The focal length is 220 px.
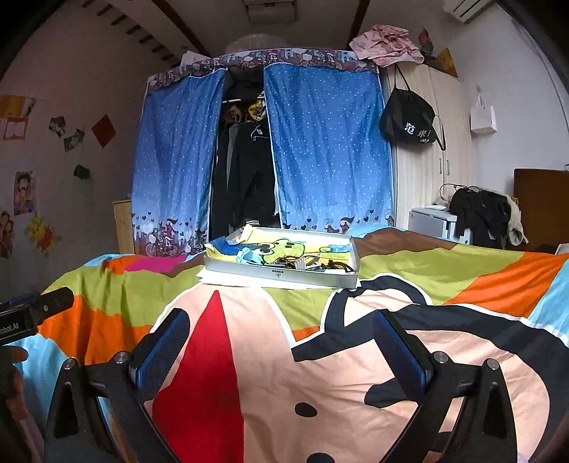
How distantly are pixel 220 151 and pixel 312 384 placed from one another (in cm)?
121.9

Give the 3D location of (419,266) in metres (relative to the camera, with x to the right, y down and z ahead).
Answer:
(0.358, 0.048, 0.482)

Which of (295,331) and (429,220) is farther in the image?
(429,220)

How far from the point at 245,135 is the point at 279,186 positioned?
0.380m

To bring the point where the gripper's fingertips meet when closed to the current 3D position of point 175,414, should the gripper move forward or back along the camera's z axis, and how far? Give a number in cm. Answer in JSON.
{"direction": "forward", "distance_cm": 6.4}

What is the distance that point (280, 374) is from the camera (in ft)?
1.003

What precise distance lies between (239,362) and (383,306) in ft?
0.939

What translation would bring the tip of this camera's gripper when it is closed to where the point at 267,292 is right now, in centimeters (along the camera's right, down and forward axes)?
(-2.8, 5.2, 30.4)

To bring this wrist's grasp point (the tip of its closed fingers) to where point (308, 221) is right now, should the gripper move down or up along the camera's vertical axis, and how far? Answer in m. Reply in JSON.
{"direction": "up", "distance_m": 0.182}

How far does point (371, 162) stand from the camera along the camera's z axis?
1.042m

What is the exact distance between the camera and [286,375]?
0.995 feet

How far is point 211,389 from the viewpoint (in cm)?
27.0

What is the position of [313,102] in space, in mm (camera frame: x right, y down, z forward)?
(187, -830, 1037)

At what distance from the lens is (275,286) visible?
446mm

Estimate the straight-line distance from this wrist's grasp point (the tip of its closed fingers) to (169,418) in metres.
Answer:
0.231

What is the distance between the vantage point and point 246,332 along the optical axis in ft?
1.243

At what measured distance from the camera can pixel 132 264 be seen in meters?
0.626

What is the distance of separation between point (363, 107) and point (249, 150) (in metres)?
0.714

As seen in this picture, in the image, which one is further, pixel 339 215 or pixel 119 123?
pixel 119 123

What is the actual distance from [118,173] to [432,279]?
8.548 feet

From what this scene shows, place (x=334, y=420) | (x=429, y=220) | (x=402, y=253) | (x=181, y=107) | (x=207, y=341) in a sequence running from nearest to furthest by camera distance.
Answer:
(x=334, y=420), (x=207, y=341), (x=402, y=253), (x=429, y=220), (x=181, y=107)

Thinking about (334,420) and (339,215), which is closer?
(334,420)

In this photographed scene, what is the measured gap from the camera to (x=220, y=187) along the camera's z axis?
1.184m

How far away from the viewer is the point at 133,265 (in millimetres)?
618

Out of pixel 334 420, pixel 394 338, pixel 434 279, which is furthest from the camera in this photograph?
pixel 434 279

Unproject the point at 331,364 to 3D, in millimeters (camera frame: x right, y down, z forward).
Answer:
(82, 188, 313)

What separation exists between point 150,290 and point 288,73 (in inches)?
50.39
